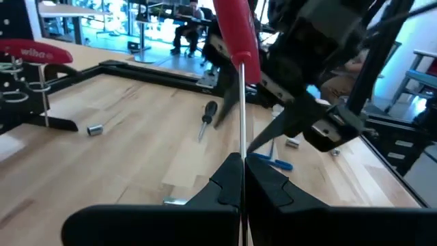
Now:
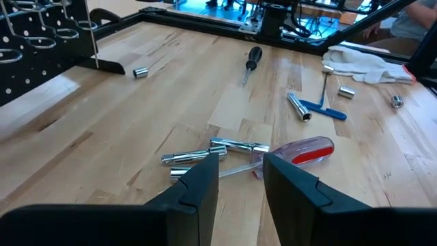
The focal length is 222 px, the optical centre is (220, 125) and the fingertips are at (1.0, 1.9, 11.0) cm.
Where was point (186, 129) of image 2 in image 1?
[139, 189]
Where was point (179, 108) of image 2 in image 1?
[133, 166]
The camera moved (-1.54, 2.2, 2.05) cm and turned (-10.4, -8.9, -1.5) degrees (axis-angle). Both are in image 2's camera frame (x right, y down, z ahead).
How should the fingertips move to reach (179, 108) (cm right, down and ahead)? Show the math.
In image 1: (133, 166)
Lens distortion: small
With the camera's turn undone = (133, 166) rotated by (10.4, 8.9, 1.5) degrees = (171, 123)
Disparity in y = 123 - 108 = 15 px
Pixels from centre = 123 - 125 = -2 px
Depth = (focal length × move down - pixels from centre × move ahead) / disparity = (222 × 2.2 - (-2) × 2.05) / 15 = (488.4 - (-4.1)) / 15 = 492.5 / 15 = 32.8 cm
Right of the camera = (x - centre x) × depth / focal length = (179 - 220) × 32.8 / 222 = -6.1 cm
Down from the camera = (y - centre y) × depth / focal length = (108 - 125) × 32.8 / 222 = -2.5 cm
Offset = (right, down, depth) - fingertips = (-6.1, -2.5, 32.8) - (1.0, 1.9, 11.0) = (-7.1, -4.4, 21.8) cm
Between the fingers? no
